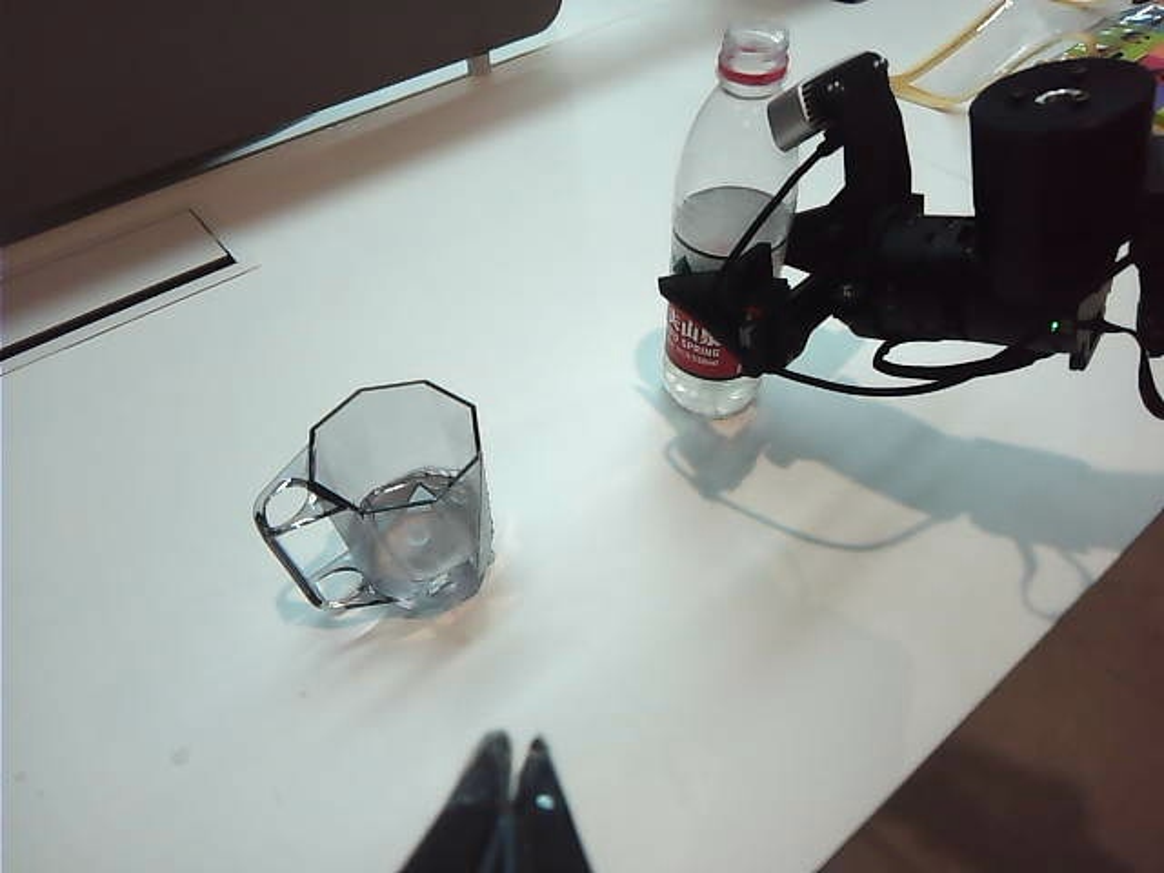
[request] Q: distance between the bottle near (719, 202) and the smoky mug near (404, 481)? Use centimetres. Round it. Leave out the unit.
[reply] 22
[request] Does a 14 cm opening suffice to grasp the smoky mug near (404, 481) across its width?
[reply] yes
